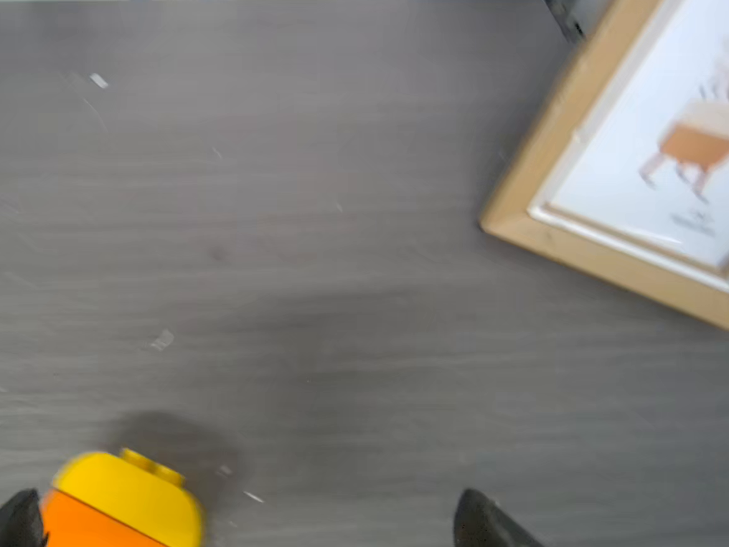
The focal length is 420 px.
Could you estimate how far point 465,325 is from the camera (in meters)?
0.264

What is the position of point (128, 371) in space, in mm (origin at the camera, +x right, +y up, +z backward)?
(-127, -50, -202)

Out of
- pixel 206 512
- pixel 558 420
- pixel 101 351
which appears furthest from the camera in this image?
pixel 558 420

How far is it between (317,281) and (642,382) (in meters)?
0.182

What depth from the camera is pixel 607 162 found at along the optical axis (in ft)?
0.900

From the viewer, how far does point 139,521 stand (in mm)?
147

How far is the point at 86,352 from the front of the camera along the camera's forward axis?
20.1 cm

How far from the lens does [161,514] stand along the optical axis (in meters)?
0.151

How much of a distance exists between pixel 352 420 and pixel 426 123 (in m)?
0.217

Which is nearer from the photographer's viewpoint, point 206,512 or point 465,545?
point 465,545

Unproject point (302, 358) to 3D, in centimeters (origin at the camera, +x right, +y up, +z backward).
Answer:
(-3.6, -4.4, -23.0)

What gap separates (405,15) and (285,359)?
0.326 m

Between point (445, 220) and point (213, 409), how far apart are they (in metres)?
0.185

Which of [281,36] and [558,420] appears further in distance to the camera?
[281,36]

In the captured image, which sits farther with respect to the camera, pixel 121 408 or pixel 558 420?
pixel 558 420

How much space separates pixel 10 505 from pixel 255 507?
0.443ft

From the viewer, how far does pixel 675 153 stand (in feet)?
0.896

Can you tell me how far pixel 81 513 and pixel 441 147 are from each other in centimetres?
29.9

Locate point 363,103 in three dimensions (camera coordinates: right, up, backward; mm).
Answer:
(-4, 123, -335)

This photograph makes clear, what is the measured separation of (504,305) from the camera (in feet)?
0.908

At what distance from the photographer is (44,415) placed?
0.182 meters

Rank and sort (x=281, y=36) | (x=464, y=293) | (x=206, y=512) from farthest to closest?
(x=281, y=36) → (x=464, y=293) → (x=206, y=512)

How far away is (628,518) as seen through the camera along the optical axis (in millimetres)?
235
